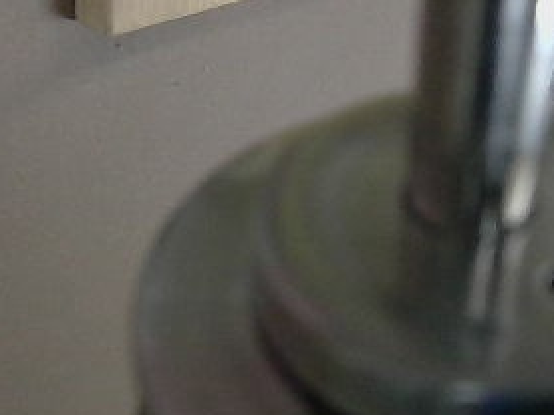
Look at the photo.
Of the two, the spot at [354, 316] and the spot at [138, 161], which one is farther back?
the spot at [138, 161]

Give me the range from the camera to the spot at [352, 406].
11.1 cm

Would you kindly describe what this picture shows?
A blurry close-up shows a rounded, greyish metallic-looking object with a shiny upright post, in front of a plain grey-beige surface with part of a pale wooden piece at the top left.

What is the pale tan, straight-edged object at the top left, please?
A piece of wood

Give me the depth of the spot at [547, 197].
13.0 cm

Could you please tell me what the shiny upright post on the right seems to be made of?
Polished metal

